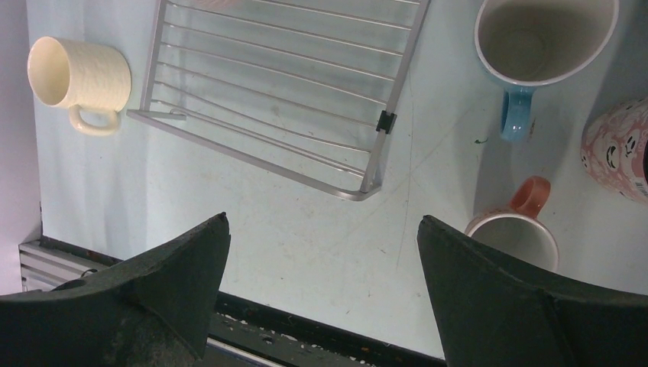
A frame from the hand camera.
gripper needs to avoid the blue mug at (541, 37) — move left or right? left
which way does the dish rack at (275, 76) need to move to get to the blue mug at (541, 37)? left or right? right
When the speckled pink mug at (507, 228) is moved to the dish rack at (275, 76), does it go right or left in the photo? left
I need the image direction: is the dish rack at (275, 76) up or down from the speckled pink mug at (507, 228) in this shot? up
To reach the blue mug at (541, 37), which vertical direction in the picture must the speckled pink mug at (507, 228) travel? up
